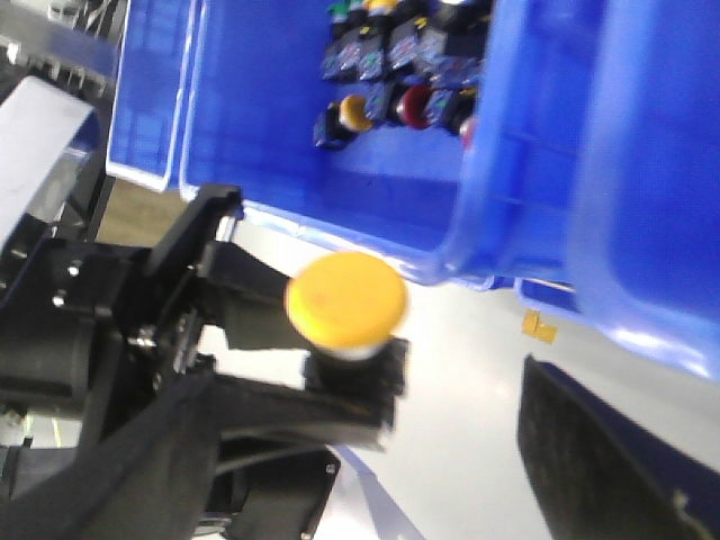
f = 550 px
The held button at 345,297 nearer to the lens than the blue crate at 259,135?
yes
Point 525,48: less than 40 centimeters from camera?
yes
Of point 223,304 and point 209,79, which one is farther from the camera? Answer in a sentence.
The farther one is point 209,79.
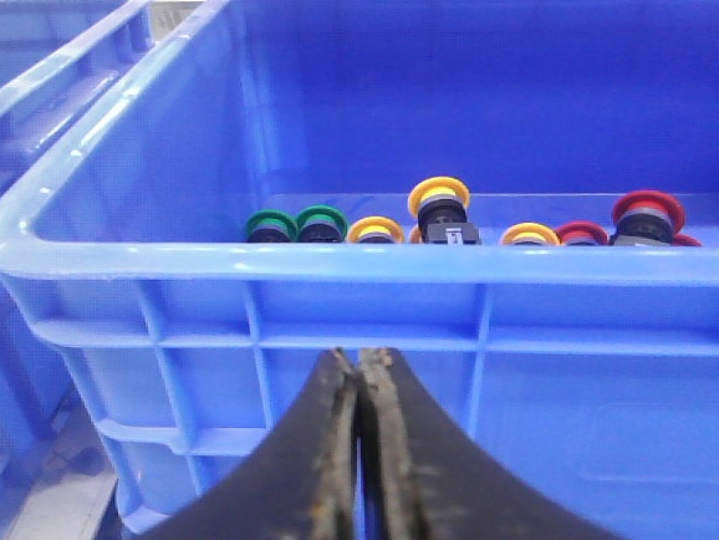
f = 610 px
The green button at 269,224 nearer to the lens than point 353,260?
no
Point 371,198: less than 100 centimeters from camera?
yes
Of point 407,118 and point 617,492, which one is farther from the camera? Answer in a sentence.
The farther one is point 407,118.
